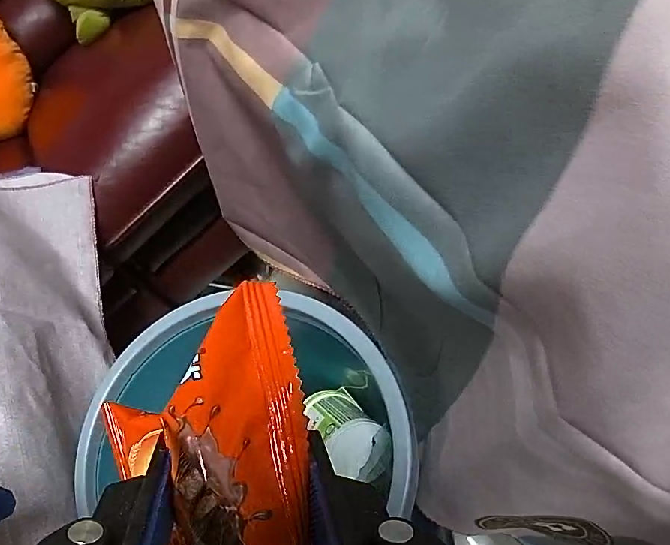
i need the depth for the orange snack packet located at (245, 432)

Around 101 mm.

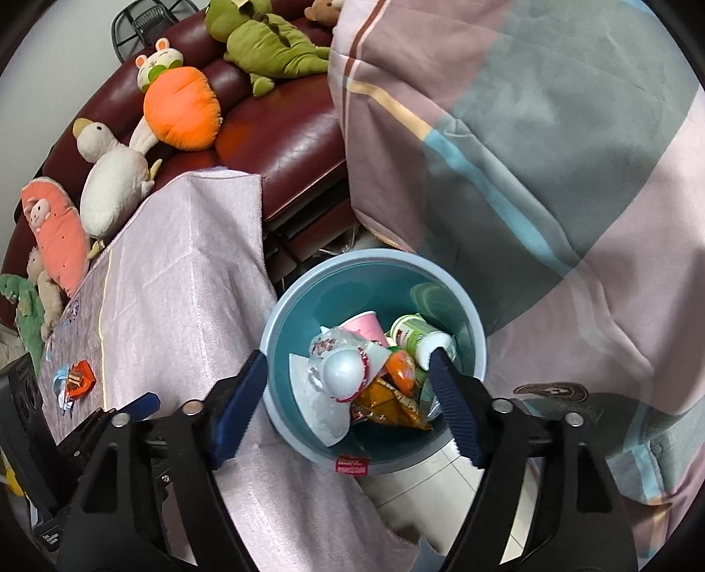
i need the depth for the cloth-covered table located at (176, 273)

Around 299 mm.

